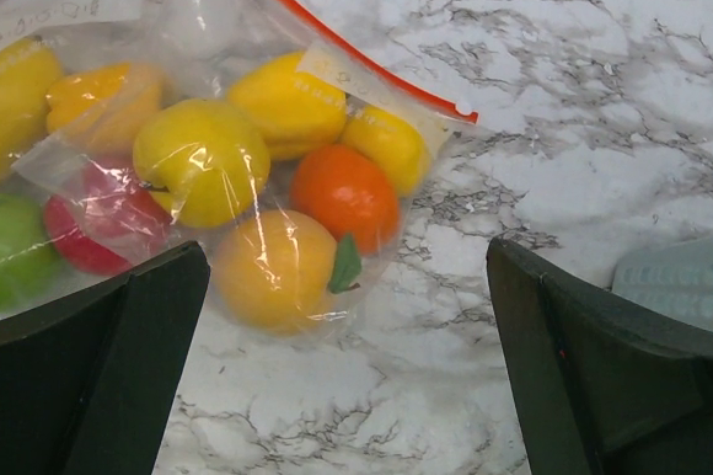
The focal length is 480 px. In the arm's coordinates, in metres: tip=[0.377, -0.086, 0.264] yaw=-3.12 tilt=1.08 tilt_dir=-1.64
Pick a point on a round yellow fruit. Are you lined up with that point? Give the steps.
Round yellow fruit: at (374, 133)
Going straight down, the gripper lands at: (313, 268)
Offset right in the picture ≈ 0.044 m
Offset up in the picture ≈ 0.098 m
Picture right, in the arm's axes = (cos(yaw), sin(yaw)) = (cos(-3.12), sin(-3.12)) = (-1.000, -0.022)
Picture up, in the arm's axes = (-sin(yaw), cos(yaw)) = (0.022, -1.000)
Move = offset right · picture right + offset up · picture up = 0.044 · (-1.000, -0.022) + 0.098 · (0.022, -1.000) = (-0.042, -0.099) m
Goal = tip + move = (0.377, -0.086) + (-0.042, -0.099) = (0.335, -0.185) m
Length of the move = √((-0.042)² + (-0.099)²) = 0.108 m
Lined up (within 0.02 m)? 0.108 ≥ 0.02, so no
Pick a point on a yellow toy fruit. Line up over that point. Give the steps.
Yellow toy fruit: at (298, 112)
Going straight down, the gripper lands at: (313, 268)
Offset right in the picture ≈ -0.012 m
Offset up in the picture ≈ 0.107 m
Picture right, in the arm's axes = (cos(yaw), sin(yaw)) = (cos(-3.12), sin(-3.12)) = (-1.000, -0.022)
Picture up, in the arm's axes = (-sin(yaw), cos(yaw)) = (0.022, -1.000)
Move = offset right · picture right + offset up · picture up = -0.012 · (-1.000, -0.022) + 0.107 · (0.022, -1.000) = (0.014, -0.107) m
Goal = tip + move = (0.377, -0.086) + (0.014, -0.107) = (0.391, -0.193) m
Length of the move = √(0.014² + (-0.107)²) = 0.108 m
Lined up to begin with (within 0.02 m)? 0.108 ≥ 0.02, so no
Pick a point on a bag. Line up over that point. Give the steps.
Bag: at (287, 155)
Going straight down, the gripper lands at: (313, 268)
Offset right in the picture ≈ -0.018 m
Offset up in the picture ≈ 0.081 m
Picture right, in the arm's axes = (cos(yaw), sin(yaw)) = (cos(-3.12), sin(-3.12)) = (-1.000, -0.022)
Picture up, in the arm's axes = (-sin(yaw), cos(yaw)) = (0.022, -1.000)
Move = offset right · picture right + offset up · picture up = -0.018 · (-1.000, -0.022) + 0.081 · (0.022, -1.000) = (0.020, -0.081) m
Goal = tip + move = (0.377, -0.086) + (0.020, -0.081) = (0.397, -0.167) m
Length of the move = √(0.020² + (-0.081)²) = 0.083 m
Lined up to begin with (within 0.02 m)? 0.083 ≥ 0.02, so no
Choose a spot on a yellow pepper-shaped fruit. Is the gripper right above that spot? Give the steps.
Yellow pepper-shaped fruit: at (98, 122)
Going straight down, the gripper lands at: (313, 268)
Offset right in the picture ≈ -0.142 m
Offset up in the picture ≈ 0.096 m
Picture right, in the arm's axes = (cos(yaw), sin(yaw)) = (cos(-3.12), sin(-3.12)) = (-1.000, -0.022)
Picture up, in the arm's axes = (-sin(yaw), cos(yaw)) = (0.022, -1.000)
Move = offset right · picture right + offset up · picture up = -0.142 · (-1.000, -0.022) + 0.096 · (0.022, -1.000) = (0.144, -0.093) m
Goal = tip + move = (0.377, -0.086) + (0.144, -0.093) = (0.521, -0.179) m
Length of the move = √(0.144² + (-0.093)²) = 0.171 m
Lined up (within 0.02 m)? 0.171 ≥ 0.02, so no
